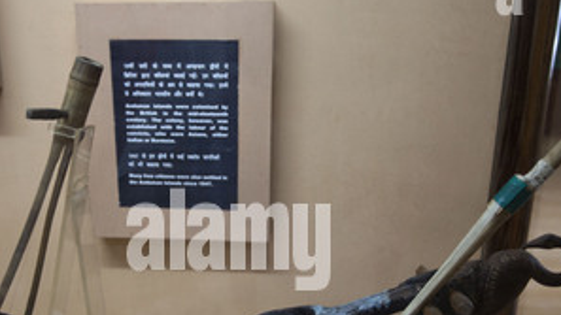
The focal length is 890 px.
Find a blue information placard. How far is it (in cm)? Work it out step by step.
Pixel: (176, 119)
Opposite edges: (170, 40), (187, 206)
Size in the image = √((187 - 170)² + (206 - 40)²) = 167 px
Actual size ≈ 33.5 cm
Depth = focal length × actual size / size in the image = 890 × 33.5 / 167 = 178.5 cm
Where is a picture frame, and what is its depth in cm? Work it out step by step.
Pixel: (170, 42)
Opposite edges: (174, 236), (189, 2)
Size in the image = √((189 - 174)² + (236 - 2)²) = 234 px
Actual size ≈ 45.9 cm
Depth = focal length × actual size / size in the image = 890 × 45.9 / 234 = 174.6 cm
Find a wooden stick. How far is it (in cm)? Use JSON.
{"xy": [458, 259], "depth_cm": 140.0}
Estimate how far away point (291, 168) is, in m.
1.843
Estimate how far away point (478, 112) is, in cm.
177.4
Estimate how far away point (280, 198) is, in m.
1.864
